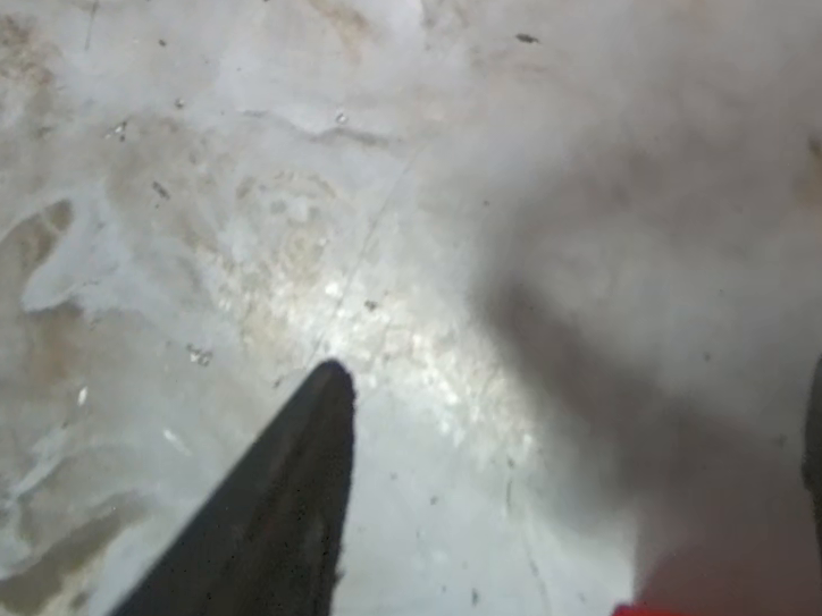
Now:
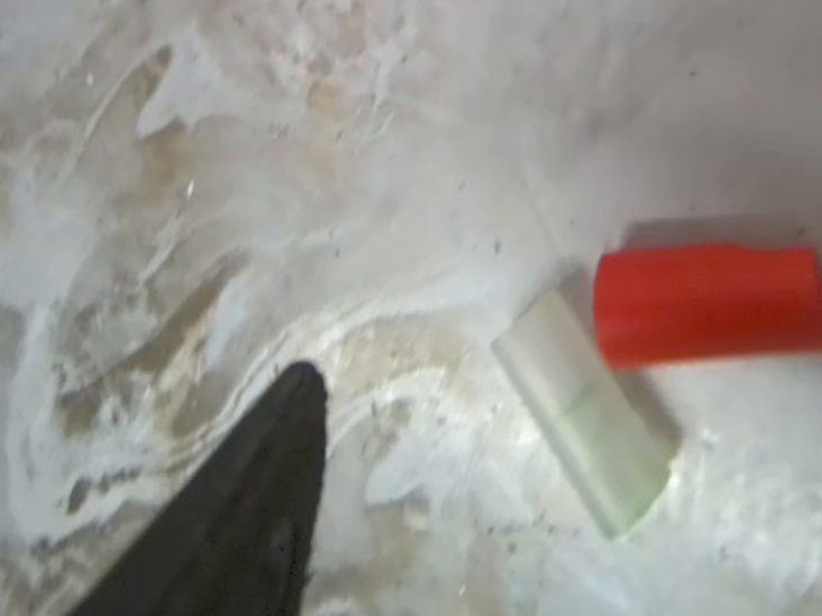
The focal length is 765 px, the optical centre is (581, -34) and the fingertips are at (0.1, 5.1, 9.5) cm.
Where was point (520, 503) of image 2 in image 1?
out of view
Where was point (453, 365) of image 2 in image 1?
out of view
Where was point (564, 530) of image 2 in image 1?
out of view
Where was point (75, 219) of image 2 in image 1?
out of view
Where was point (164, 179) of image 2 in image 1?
[51, 374]
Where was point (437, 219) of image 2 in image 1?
[398, 535]
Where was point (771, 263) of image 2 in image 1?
out of view
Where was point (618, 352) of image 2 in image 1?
out of view
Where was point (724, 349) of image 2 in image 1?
out of view
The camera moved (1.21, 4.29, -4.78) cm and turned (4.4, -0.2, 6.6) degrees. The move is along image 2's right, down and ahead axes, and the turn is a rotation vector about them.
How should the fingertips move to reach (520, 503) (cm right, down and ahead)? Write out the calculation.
Same point in image 1: out of view, so can't triangulate
Depth by eye ≈ 14.6 cm
Right of the camera ≈ -1.2 cm
Down from the camera ≈ 9.6 cm
Offset = (right, down, depth) − fingertips = (-1.2, 9.6, 14.6) − (0.1, 5.1, 9.5) = (-1.3, 4.5, 5.1) cm
Would closing now pinch that exact spot? no
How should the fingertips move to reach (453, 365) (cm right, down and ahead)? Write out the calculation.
Same point in image 1: out of view, so can't triangulate
Depth by eye ≈ 15.3 cm
Right of the camera ≈ -2.6 cm
Down from the camera ≈ 7.5 cm
Offset = (right, down, depth) − fingertips = (-2.6, 7.5, 15.3) − (0.1, 5.1, 9.5) = (-2.7, 2.4, 5.8) cm
Would closing now pinch that exact spot? no
